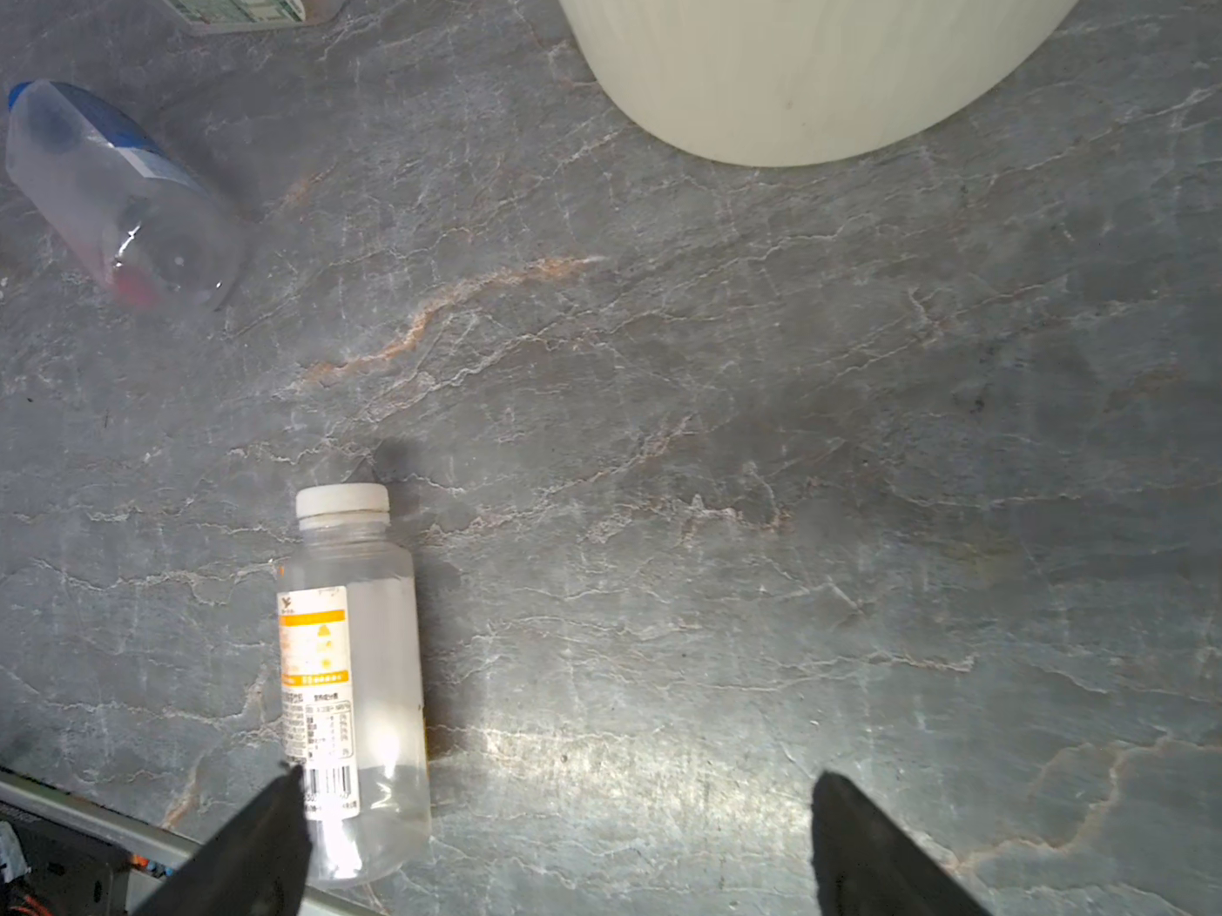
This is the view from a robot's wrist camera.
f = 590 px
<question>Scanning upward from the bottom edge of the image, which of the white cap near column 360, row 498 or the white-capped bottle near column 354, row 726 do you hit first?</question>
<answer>The white-capped bottle</answer>
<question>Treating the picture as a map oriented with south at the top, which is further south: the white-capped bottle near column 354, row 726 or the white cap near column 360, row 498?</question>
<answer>The white cap</answer>
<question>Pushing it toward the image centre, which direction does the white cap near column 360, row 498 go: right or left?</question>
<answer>Right</answer>
